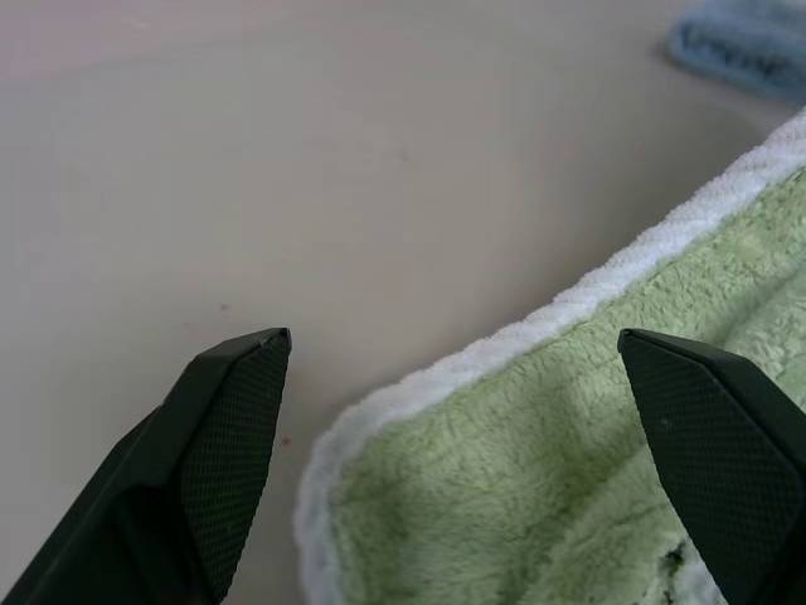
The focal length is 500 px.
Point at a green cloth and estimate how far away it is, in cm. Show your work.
Location: (516, 492)
Edges: (546, 341), (675, 549)
Span in the image = √((675 - 546)² + (549 - 341)²) = 245 px
Actual span ≈ 4.8 cm
Distance from the camera = focal length · actual span / span in the image = 500 · 4.8 / 245 = 9.8 cm
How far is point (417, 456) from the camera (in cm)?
10.8
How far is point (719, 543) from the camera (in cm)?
7.1
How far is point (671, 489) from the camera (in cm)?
8.3
